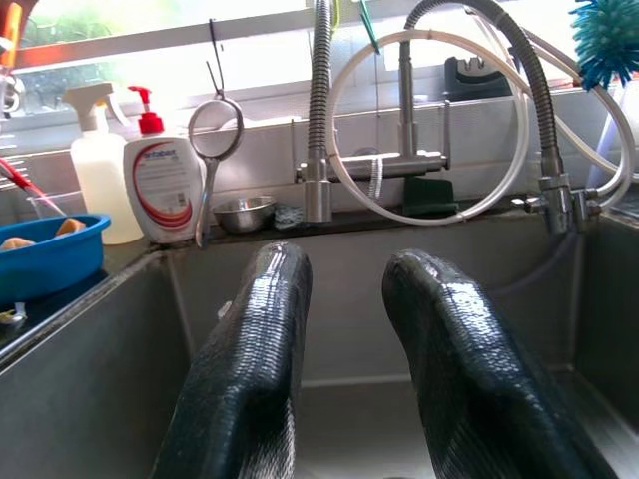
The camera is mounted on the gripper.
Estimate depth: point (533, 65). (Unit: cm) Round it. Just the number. 34
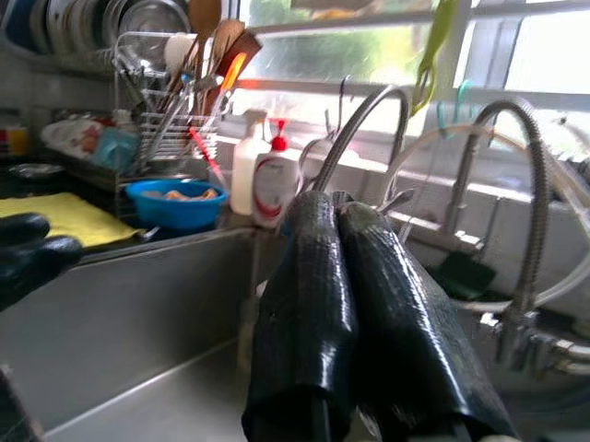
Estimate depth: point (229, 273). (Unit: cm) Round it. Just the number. 63
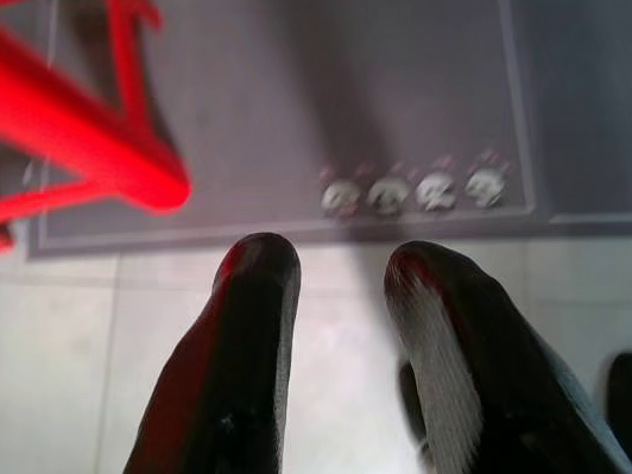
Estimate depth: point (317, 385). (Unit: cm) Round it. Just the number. 65
